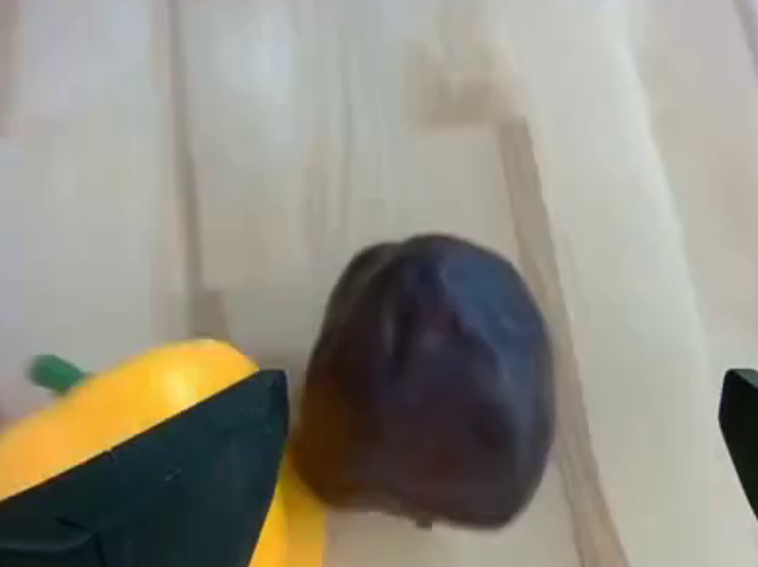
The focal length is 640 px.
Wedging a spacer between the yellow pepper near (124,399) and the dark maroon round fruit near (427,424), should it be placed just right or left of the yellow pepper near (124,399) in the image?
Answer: right
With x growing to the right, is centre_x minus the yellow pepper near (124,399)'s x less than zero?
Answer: no
